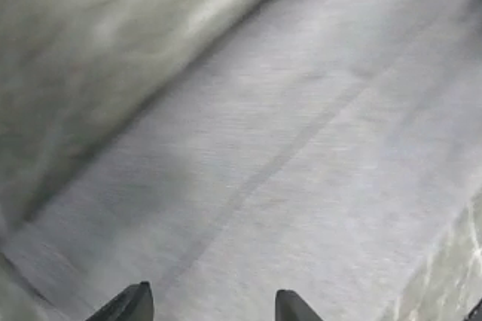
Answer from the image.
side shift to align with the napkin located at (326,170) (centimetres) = right 4
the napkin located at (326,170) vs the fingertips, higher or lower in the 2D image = higher
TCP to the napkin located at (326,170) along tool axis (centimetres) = 9
